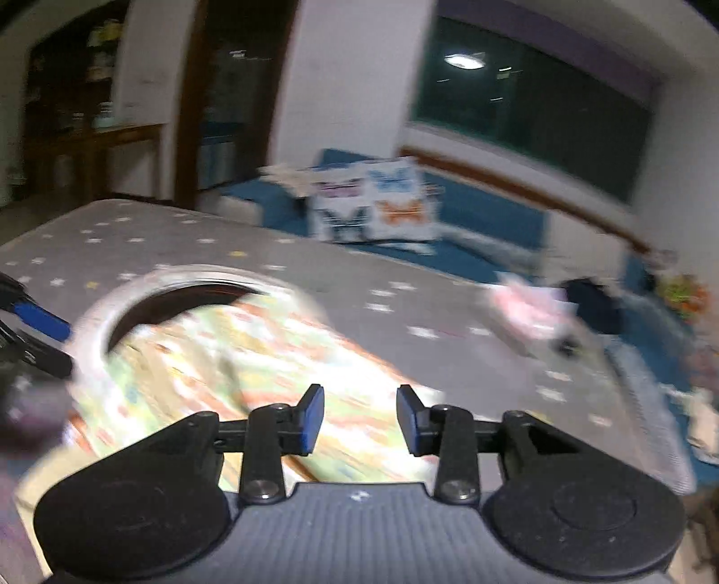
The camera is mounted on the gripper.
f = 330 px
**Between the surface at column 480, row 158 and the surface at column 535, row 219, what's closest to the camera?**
The surface at column 535, row 219

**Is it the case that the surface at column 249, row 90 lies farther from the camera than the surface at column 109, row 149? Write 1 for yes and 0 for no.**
1

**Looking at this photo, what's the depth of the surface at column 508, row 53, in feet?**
6.1 ft

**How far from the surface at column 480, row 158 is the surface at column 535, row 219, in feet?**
2.6 ft

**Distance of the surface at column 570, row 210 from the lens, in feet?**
6.8 ft

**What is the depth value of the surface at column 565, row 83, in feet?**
6.1 ft

